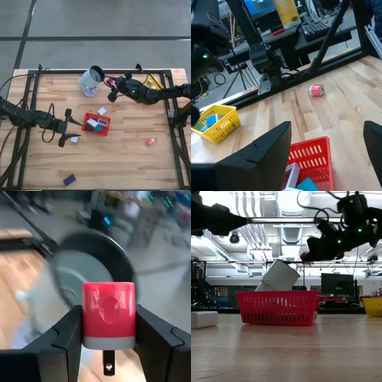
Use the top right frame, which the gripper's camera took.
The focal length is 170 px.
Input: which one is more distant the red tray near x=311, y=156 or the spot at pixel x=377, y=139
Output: red tray near x=311, y=156
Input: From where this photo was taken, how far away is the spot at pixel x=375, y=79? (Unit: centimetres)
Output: 45.1
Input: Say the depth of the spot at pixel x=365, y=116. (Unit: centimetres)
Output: 35.0
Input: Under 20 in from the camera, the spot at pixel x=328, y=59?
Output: no
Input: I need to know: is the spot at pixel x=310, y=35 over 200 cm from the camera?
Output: no
